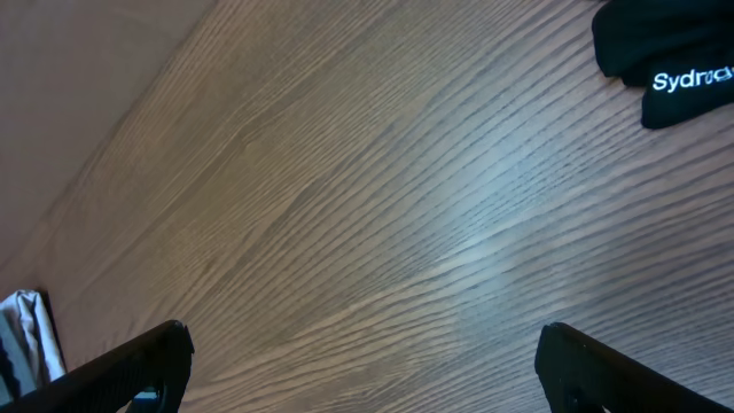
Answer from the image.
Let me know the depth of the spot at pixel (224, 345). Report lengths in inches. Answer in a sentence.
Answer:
The spot at pixel (224, 345) is at a depth of 16.6 in.
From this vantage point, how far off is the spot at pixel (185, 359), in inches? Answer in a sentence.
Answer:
The spot at pixel (185, 359) has a depth from the camera of 3.6 in.
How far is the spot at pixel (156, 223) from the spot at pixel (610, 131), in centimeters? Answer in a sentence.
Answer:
From the spot at pixel (156, 223) to the spot at pixel (610, 131) it is 49.8 cm.
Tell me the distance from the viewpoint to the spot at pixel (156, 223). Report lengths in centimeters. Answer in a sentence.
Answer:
The depth of the spot at pixel (156, 223) is 48.0 cm.
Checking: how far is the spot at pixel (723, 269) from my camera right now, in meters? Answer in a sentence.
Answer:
From the lens, the spot at pixel (723, 269) is about 0.219 m away.
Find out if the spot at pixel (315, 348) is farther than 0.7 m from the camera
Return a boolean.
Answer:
False
